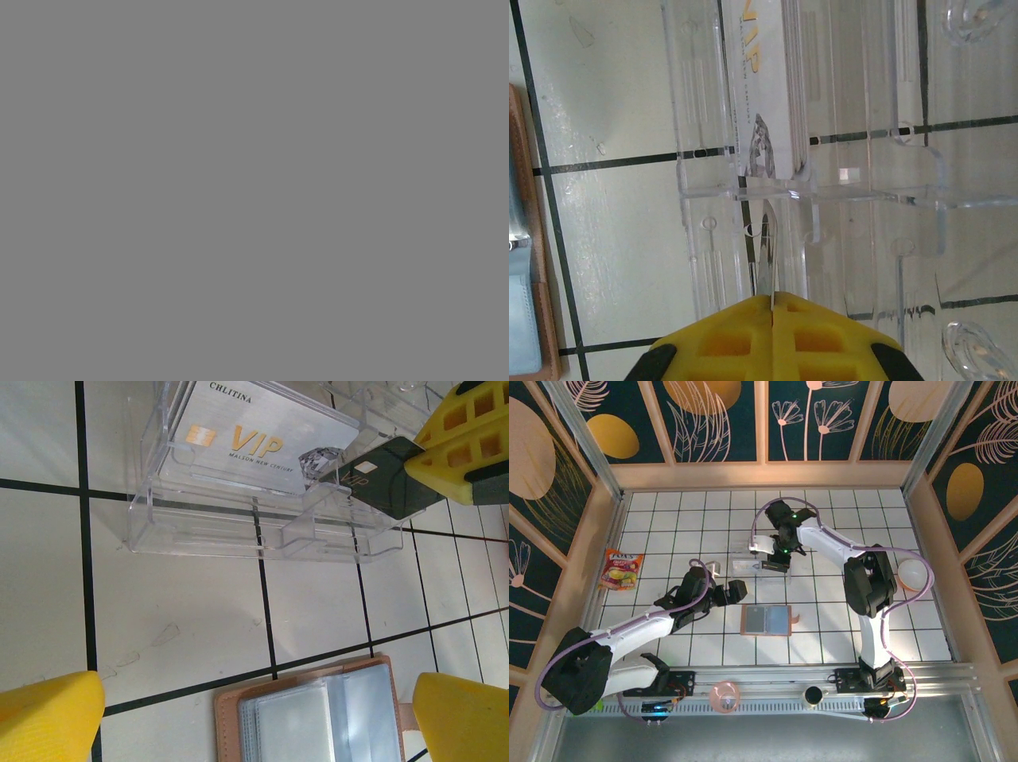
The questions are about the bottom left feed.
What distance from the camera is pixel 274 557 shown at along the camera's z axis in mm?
207

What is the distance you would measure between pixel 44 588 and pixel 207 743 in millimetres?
107

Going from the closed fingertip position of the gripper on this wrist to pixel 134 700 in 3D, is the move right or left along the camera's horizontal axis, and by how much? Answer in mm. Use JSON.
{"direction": "left", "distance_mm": 56}

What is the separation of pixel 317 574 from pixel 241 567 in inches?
2.56

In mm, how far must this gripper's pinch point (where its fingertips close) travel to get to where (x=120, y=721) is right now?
82

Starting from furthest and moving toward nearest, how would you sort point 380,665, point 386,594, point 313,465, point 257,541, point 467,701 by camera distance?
point 386,594, point 380,665, point 257,541, point 313,465, point 467,701

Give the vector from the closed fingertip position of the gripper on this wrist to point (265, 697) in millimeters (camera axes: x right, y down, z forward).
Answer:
(6, 34, 79)

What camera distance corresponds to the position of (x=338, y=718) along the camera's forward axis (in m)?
0.20

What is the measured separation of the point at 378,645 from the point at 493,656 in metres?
0.23

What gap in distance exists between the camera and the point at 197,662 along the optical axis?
16.5 cm

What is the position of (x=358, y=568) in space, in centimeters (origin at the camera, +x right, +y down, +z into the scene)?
(8.6, -0.4, 25.8)

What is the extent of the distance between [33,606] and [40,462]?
0.06m

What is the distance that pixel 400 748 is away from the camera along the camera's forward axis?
24.4 cm

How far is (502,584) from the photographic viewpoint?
0.45 m

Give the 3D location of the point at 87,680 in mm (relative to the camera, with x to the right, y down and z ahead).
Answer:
(-46, 30, 86)

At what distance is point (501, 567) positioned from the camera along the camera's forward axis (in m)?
0.46

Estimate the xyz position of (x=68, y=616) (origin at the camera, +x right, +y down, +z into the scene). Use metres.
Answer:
(-0.080, 0.019, 0.134)

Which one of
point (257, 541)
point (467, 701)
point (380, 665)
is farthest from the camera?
point (380, 665)

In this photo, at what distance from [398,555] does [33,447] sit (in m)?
0.28

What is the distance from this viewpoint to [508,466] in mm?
130

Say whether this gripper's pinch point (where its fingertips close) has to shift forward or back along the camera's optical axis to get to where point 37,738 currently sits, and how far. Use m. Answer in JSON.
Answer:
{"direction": "back", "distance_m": 0.026}

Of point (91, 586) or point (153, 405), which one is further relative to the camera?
point (153, 405)

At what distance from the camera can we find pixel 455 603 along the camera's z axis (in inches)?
13.77

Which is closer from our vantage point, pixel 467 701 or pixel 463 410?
pixel 467 701

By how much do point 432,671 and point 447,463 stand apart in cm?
22.1

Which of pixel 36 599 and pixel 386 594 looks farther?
pixel 386 594

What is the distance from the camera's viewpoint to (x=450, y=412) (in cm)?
15.1
